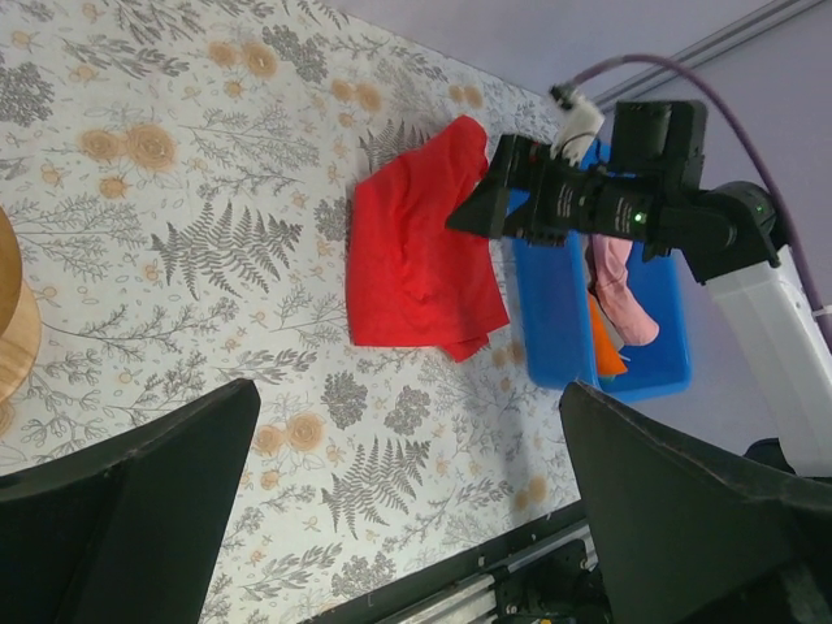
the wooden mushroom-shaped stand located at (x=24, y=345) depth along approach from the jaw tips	14.2 cm
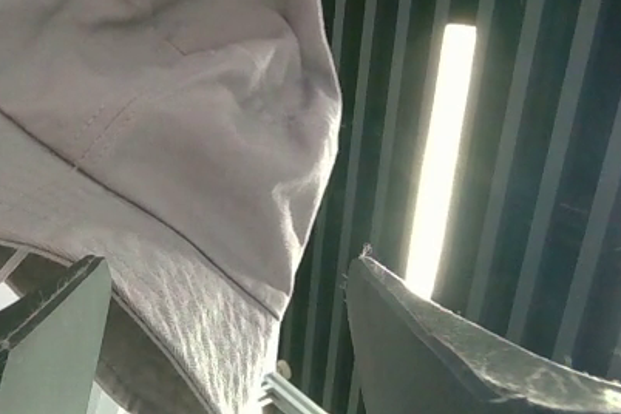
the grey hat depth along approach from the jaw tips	8.7 cm
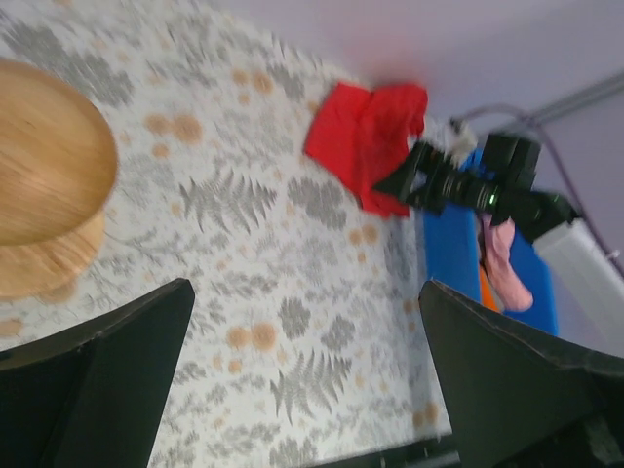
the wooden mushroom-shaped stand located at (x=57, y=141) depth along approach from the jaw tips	11.4 cm
